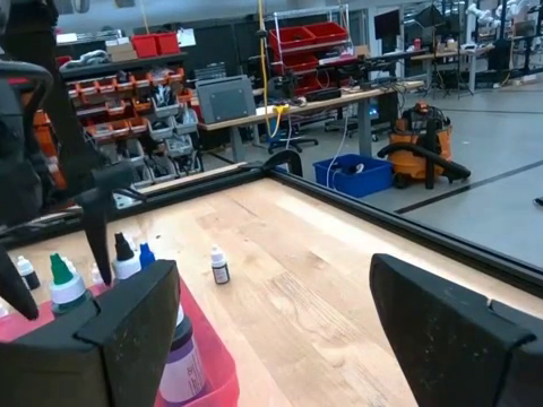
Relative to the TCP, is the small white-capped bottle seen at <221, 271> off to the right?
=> no
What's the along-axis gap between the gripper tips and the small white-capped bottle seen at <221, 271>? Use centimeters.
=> 28.4 cm
